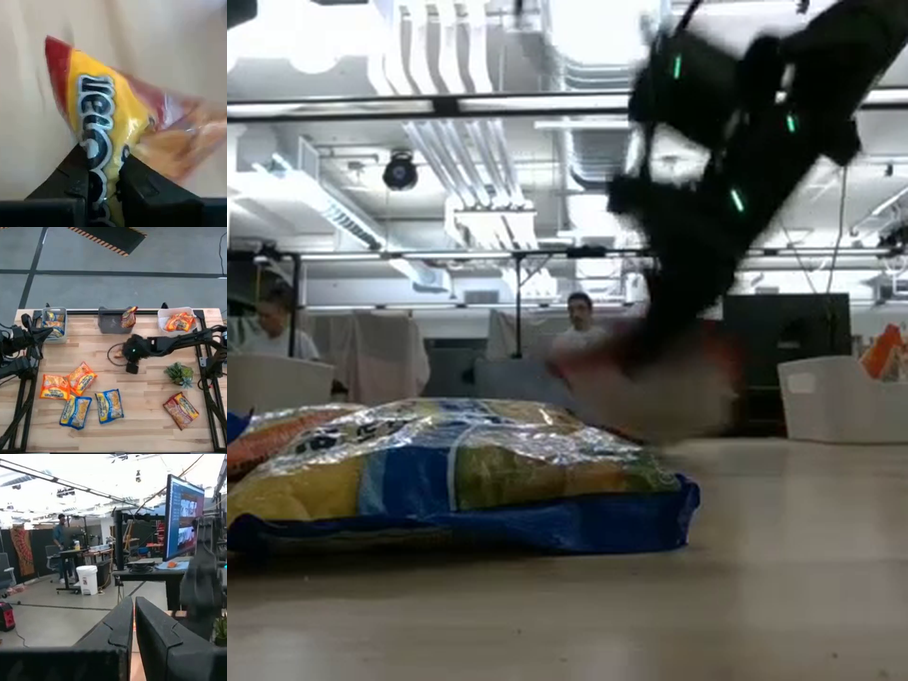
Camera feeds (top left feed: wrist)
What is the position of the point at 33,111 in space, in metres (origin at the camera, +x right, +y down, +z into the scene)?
(-0.054, -0.001, 0.152)

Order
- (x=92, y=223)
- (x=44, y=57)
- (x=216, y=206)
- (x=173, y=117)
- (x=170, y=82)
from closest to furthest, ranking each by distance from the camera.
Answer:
(x=216, y=206) < (x=92, y=223) < (x=173, y=117) < (x=44, y=57) < (x=170, y=82)

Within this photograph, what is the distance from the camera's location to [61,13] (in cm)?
17.3

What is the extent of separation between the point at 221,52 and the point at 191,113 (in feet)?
0.29

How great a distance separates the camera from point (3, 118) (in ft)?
0.48

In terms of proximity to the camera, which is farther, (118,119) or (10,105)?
(10,105)

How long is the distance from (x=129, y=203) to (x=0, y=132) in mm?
107

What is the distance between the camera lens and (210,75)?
0.638ft

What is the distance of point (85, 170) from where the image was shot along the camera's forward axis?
7.5 centimetres

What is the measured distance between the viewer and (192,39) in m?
0.20

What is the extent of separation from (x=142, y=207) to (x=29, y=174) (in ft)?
0.34

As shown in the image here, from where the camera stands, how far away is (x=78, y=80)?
0.09 metres

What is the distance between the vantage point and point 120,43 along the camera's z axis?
18.0cm

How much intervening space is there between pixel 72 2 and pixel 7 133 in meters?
0.11

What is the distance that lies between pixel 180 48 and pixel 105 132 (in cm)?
14.0

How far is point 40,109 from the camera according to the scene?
15.4 cm

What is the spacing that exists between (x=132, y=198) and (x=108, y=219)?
0.01 m

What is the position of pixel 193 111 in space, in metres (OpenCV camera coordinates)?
(0.045, -0.001, 0.143)

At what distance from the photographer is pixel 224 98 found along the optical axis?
19.3 cm

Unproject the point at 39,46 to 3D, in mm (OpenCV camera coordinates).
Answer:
(-54, -49, 163)

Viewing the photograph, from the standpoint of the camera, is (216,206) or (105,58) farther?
(105,58)

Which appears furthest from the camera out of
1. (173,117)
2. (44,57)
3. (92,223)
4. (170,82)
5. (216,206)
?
(170,82)
